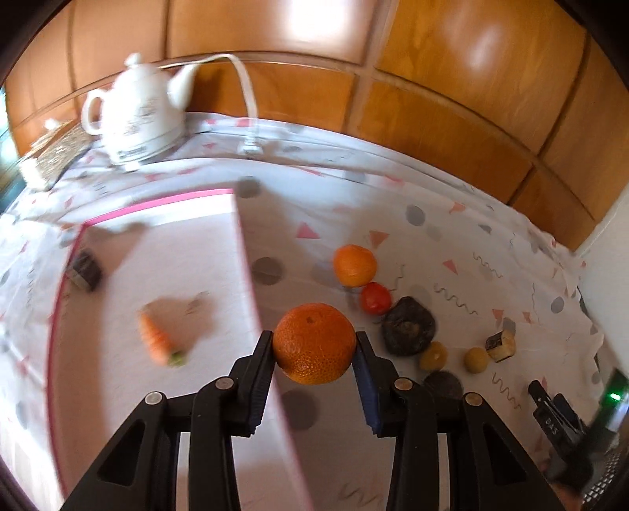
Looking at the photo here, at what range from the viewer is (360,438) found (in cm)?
14.4

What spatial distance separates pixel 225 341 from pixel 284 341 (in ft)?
0.287

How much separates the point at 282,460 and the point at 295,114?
465mm

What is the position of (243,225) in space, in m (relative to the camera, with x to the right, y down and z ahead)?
(-0.071, -0.050, 0.239)

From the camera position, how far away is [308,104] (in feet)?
1.109

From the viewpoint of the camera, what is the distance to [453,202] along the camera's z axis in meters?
0.298

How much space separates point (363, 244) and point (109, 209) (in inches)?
12.54

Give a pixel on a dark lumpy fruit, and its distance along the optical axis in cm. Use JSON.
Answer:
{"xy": [409, 326], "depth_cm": 18.3}

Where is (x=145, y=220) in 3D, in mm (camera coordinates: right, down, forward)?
(-179, -58, 209)

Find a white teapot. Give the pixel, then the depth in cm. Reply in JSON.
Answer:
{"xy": [137, 114], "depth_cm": 22.1}

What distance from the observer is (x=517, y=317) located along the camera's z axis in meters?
0.246

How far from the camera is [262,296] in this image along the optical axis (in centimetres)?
19.7

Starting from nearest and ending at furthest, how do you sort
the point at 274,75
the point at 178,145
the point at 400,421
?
the point at 400,421 → the point at 274,75 → the point at 178,145

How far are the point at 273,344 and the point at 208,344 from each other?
8.7cm

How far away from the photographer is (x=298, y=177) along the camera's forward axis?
0.274m

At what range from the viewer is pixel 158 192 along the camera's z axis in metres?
0.231

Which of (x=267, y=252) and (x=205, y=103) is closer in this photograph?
(x=267, y=252)

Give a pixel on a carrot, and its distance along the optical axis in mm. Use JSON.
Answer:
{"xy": [157, 340], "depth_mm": 138}

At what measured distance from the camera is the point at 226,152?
0.322m

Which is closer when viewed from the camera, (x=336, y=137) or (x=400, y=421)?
(x=400, y=421)

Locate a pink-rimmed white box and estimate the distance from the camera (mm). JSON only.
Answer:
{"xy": [157, 275], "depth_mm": 186}

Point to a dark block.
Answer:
[84,269]

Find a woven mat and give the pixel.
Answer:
(54, 151)
